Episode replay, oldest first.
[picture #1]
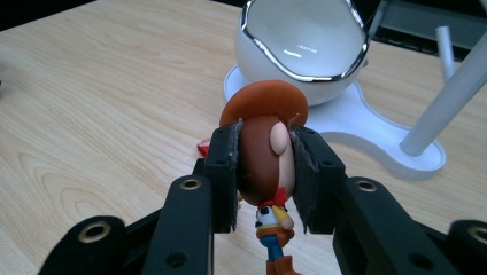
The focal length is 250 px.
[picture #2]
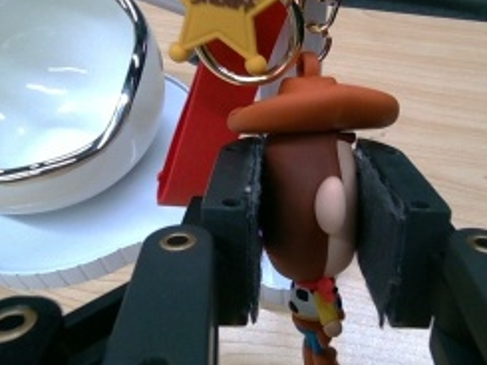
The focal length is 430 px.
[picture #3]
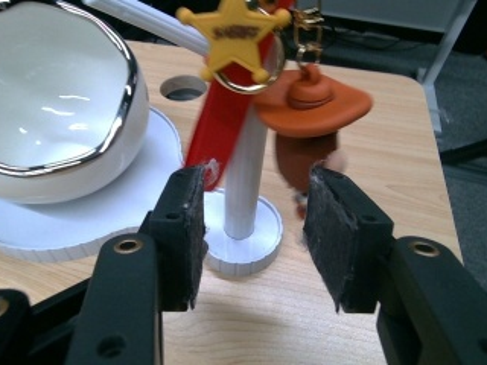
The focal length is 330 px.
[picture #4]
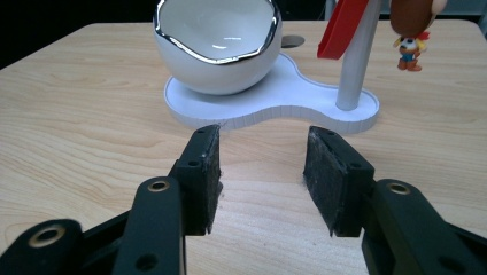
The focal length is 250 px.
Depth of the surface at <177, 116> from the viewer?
28.1 centimeters

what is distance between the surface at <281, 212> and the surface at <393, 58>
26.1 centimeters

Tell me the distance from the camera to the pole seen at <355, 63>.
20.6 centimeters

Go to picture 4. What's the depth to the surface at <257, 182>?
21.0 centimeters

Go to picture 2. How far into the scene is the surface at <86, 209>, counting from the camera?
24.0 centimeters

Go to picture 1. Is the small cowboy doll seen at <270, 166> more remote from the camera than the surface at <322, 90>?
No

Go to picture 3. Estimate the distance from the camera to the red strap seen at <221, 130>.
13.7 centimeters

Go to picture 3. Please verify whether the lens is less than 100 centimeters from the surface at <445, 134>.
No

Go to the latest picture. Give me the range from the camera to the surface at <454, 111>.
23.5 centimeters

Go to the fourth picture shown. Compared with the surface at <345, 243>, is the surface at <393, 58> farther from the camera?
Yes

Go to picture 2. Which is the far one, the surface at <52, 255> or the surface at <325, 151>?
The surface at <52, 255>

